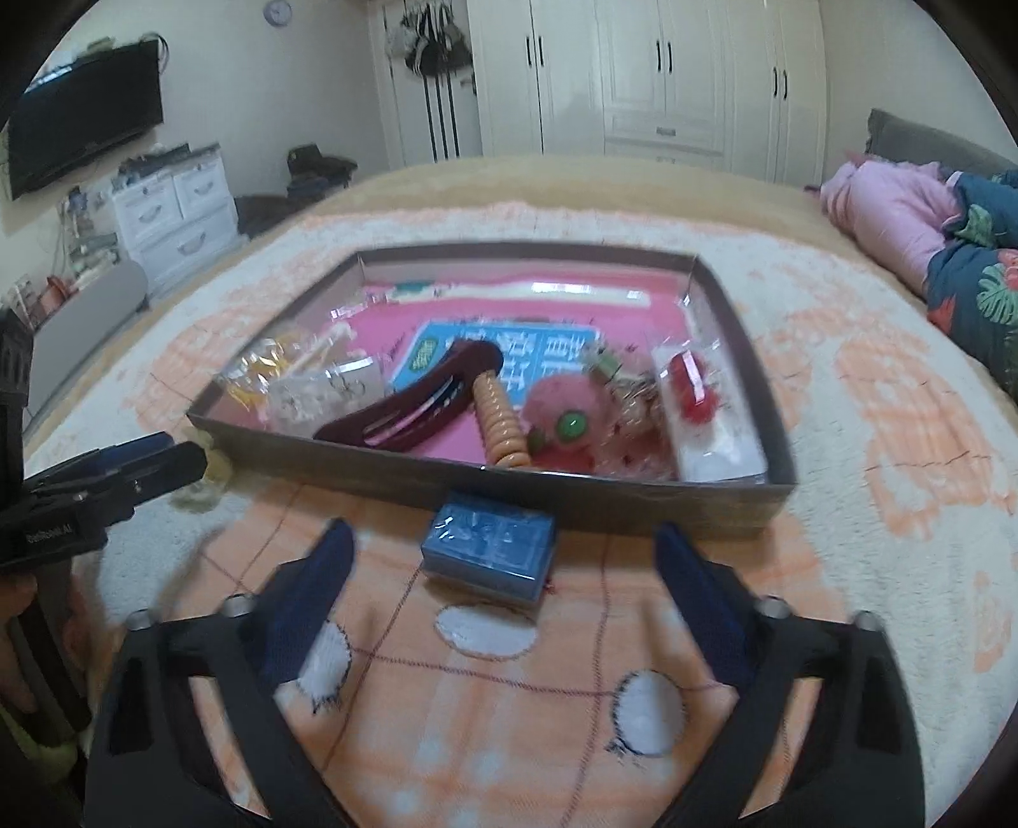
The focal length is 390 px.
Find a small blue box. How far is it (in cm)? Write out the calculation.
Pixel: (488, 553)
Edges: (429, 529), (551, 567)
Apparent size = √((551 − 429)² + (567 − 529)²) = 128 px
Actual size ≈ 4.4 cm
Depth = focal length × actual size ÷ apparent size = 390 × 4.4 ÷ 128 = 13.4 cm
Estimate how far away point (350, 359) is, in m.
0.217
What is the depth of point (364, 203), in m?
0.715
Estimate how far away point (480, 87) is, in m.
1.833
